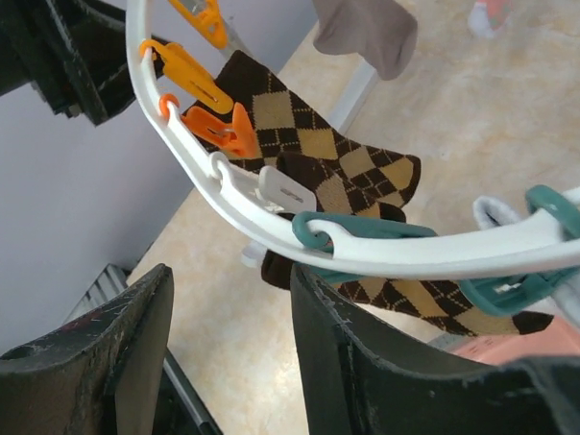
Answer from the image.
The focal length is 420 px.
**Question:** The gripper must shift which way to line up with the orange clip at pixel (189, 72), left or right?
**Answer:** left

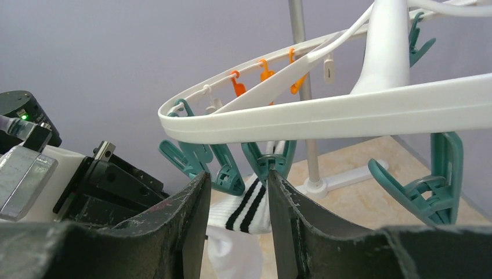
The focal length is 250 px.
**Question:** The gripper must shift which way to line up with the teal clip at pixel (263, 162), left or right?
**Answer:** right

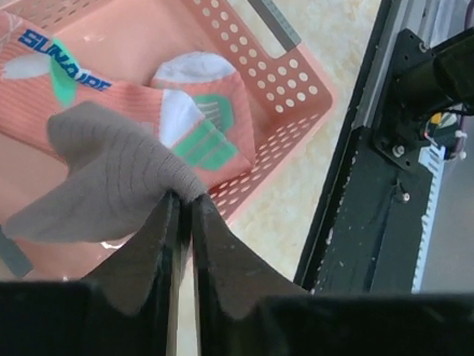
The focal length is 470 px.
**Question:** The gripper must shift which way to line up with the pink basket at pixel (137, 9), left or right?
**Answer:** left

